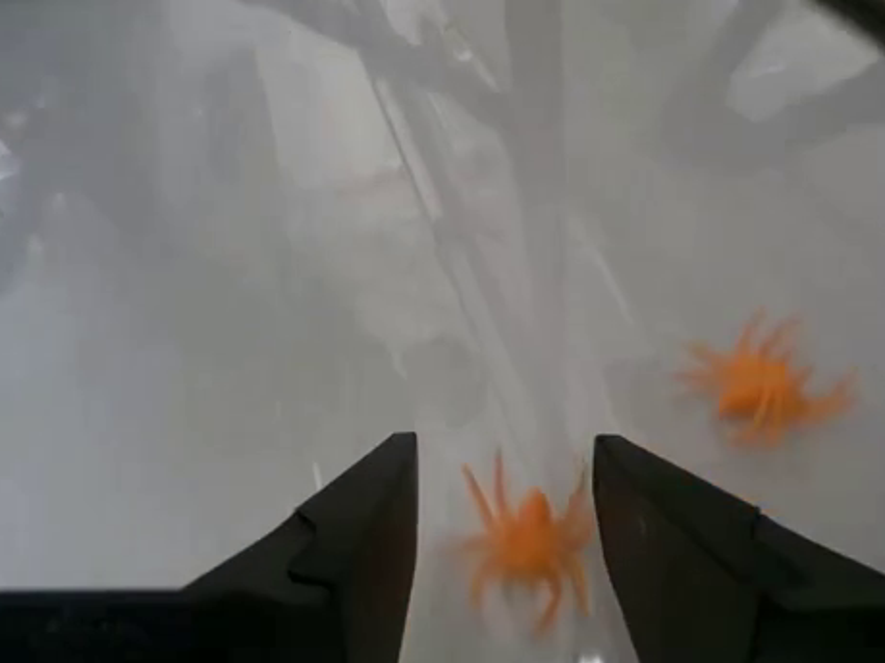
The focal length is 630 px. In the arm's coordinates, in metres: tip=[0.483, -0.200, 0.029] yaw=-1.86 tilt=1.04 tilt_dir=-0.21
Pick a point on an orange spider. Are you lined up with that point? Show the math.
Orange spider: pixel (529, 546)
Going straight down, the gripper lands at: (513, 503)
Offset right in the picture ≈ 0.003 m
Offset up in the picture ≈ -0.009 m
Picture right, in the arm's axes = (cos(yaw), sin(yaw)) = (cos(-1.86), sin(-1.86)) = (-0.285, -0.958)
Picture up, in the arm's axes = (-sin(yaw), cos(yaw)) = (0.958, -0.285)
Move = offset right × picture right + offset up × picture up = 0.003 × (-0.285, -0.958) + (-0.009) × (0.958, -0.285) = (-0.009, 0.000) m
New position = tip + move = (0.483, -0.200) + (-0.009, 0.000) = (0.474, -0.200) m
Distance to move = √((-0.009)² + 0.000²) = 0.009 m
Lined up (within 0.02 m)? 0.009 < 0.02, so yes
